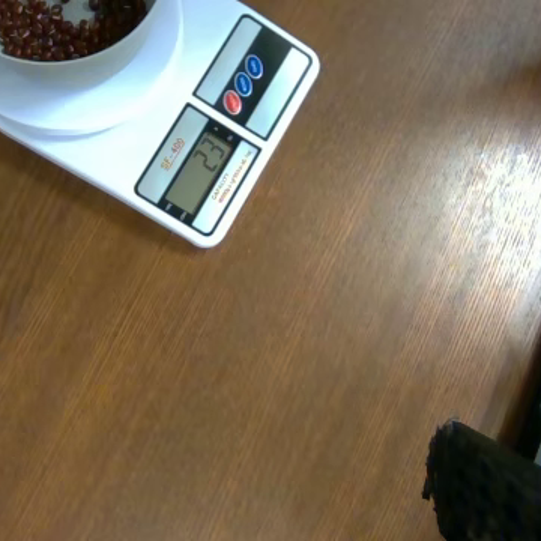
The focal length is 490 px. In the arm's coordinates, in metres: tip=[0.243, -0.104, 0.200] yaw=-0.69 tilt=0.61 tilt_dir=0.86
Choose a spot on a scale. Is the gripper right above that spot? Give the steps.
Scale: pixel (164, 132)
Where the gripper would land: (202, 379)
Error right in the image ≈ -0.024 m
Error up in the image ≈ 0.150 m
Image right, in the arm's axes = (cos(yaw), sin(yaw)) = (cos(-0.69), sin(-0.69)) = (0.771, -0.637)
Image up, in the arm's axes = (-sin(yaw), cos(yaw)) = (0.637, 0.771)
Move = error right · image right + error up · image up = -0.024 · (0.771, -0.637) + 0.150 · (0.637, 0.771) = (0.077, 0.131) m
Goal = tip + move = (0.243, -0.104) + (0.077, 0.131) = (0.320, 0.027) m
Length of the move = √(0.077² + 0.131²) = 0.152 m
Lined up (within 0.02 m)? 0.152 ≥ 0.02, so no
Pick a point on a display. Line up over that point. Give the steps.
Display: pixel (203, 166)
Where the gripper would land: (202, 379)
Error right in the image ≈ 0.000 m
Error up in the image ≈ 0.131 m
Image right, in the arm's axes = (cos(yaw), sin(yaw)) = (cos(-0.69), sin(-0.69)) = (0.771, -0.637)
Image up, in the arm's axes = (-sin(yaw), cos(yaw)) = (0.637, 0.771)
Move = error right · image right + error up · image up = 0.000 · (0.771, -0.637) + 0.131 · (0.637, 0.771) = (0.083, 0.101) m
Goal = tip + move = (0.243, -0.104) + (0.083, 0.101) = (0.326, -0.003) m
Length of the move = √(0.083² + 0.101²) = 0.131 m
Lined up before the move (within 0.02 m)? 0.131 ≥ 0.02, so no
